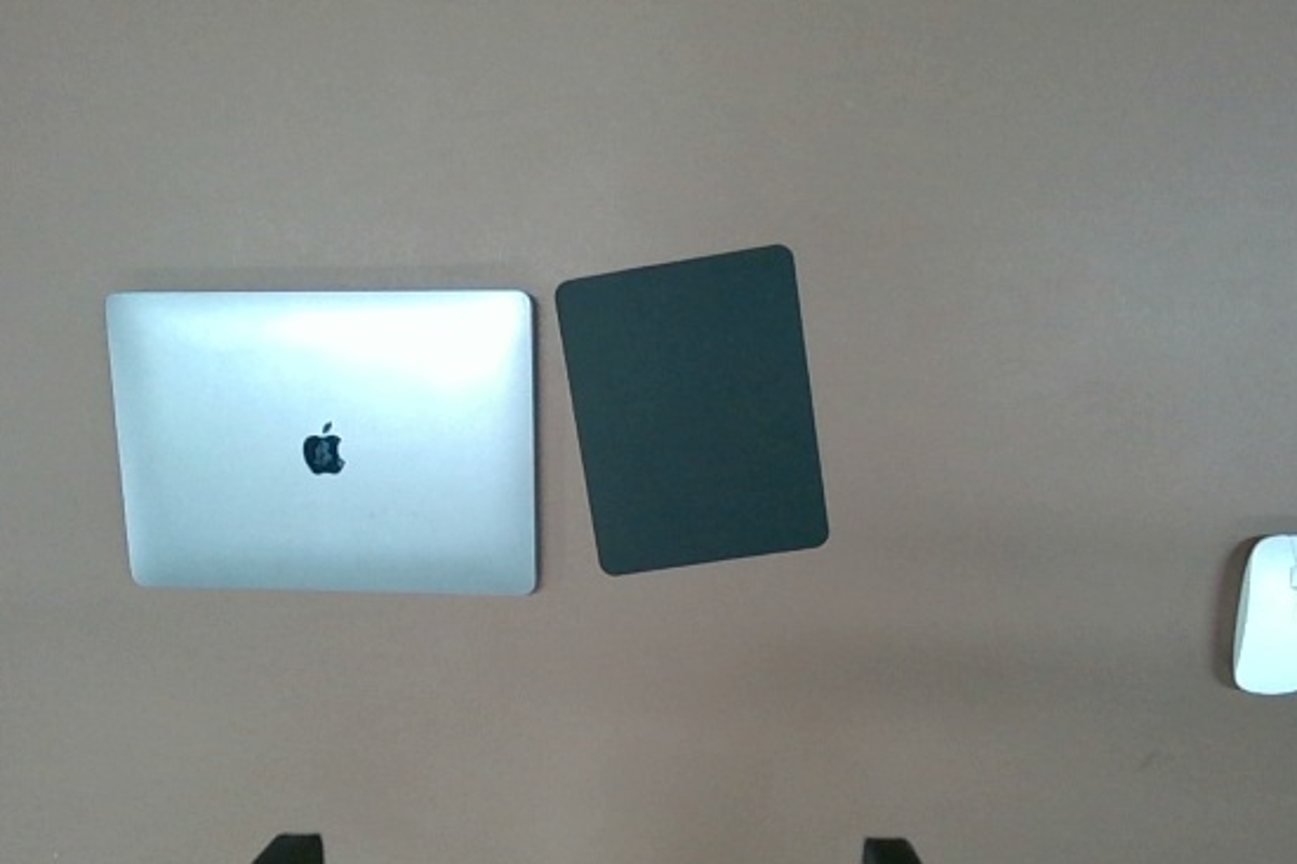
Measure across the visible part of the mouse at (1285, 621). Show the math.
Real size ≈ 11.3 cm
Edge pixels: (1277, 693), (1296, 535)
Apparent size = √((1296 - 1277)² + (693 - 535)²) = 159 px
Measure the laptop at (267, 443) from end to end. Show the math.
Real size ≈ 30.5 cm
Edge pixels: (119, 445), (533, 442)
Apparent size = √((533 - 119)² + (445 - 442)²) = 414 px
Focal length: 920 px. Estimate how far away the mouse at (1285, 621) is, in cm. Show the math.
Distance from the camera = focal length × real size / apparent size = 920 × 11.3 / 159 = 65.4 cm
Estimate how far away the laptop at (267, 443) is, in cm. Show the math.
Distance from the camera = focal length × real size / apparent size = 920 × 30.5 / 414 = 67.8 cm
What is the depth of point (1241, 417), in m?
0.62
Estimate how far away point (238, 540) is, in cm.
66.5
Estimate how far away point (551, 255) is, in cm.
62.3
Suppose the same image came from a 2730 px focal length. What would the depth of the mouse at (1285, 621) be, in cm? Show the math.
Distance from the camera = focal length × real size / apparent size = 2730 × 11.3 / 159 = 194.0 cm
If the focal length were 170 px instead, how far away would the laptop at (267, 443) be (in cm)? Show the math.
Distance from the camera = focal length × real size / apparent size = 170 × 30.5 / 414 = 12.5 cm
